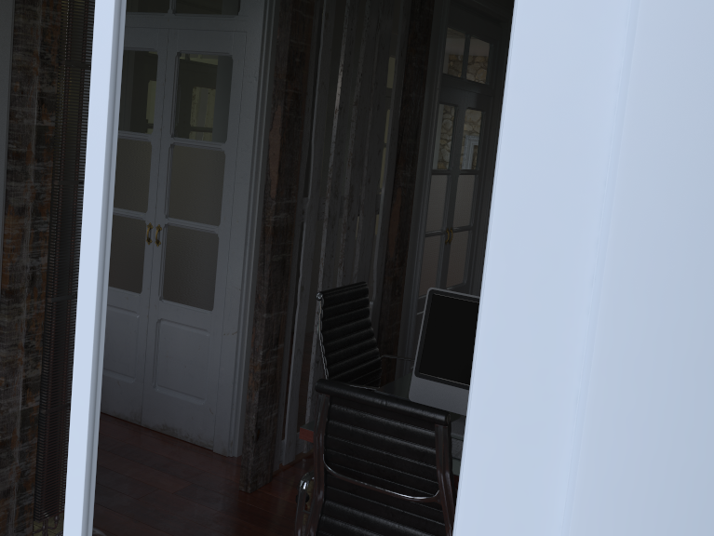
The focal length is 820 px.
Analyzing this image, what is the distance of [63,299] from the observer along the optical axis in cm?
286

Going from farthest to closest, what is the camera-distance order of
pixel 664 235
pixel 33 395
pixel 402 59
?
pixel 402 59 > pixel 33 395 > pixel 664 235

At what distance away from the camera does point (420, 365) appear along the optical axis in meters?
3.00

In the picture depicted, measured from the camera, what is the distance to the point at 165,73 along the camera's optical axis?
4.34 metres

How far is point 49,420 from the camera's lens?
2909mm

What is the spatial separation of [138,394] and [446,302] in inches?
92.6

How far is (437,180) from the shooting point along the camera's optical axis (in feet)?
17.7

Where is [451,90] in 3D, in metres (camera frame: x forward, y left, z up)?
(5.33, -0.62, 1.16)

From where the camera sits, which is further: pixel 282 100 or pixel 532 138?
pixel 282 100

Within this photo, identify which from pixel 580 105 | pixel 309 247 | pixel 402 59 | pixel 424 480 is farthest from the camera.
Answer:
pixel 402 59

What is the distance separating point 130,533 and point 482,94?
3.77 m

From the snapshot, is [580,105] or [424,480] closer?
[580,105]

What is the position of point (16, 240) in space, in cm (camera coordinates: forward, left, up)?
(268, 110, 9)

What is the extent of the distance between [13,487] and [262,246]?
1456mm

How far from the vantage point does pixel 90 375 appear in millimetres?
544

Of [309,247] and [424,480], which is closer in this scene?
[424,480]

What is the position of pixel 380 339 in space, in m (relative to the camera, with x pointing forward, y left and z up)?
(5.01, -0.14, -0.43)

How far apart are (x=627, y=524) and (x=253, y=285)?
13.0 ft

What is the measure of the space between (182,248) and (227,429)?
3.20ft

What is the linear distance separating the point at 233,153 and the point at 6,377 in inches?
70.2

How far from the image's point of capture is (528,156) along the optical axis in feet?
1.19

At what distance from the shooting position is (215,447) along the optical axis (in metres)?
4.40

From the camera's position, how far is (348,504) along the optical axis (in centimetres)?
259
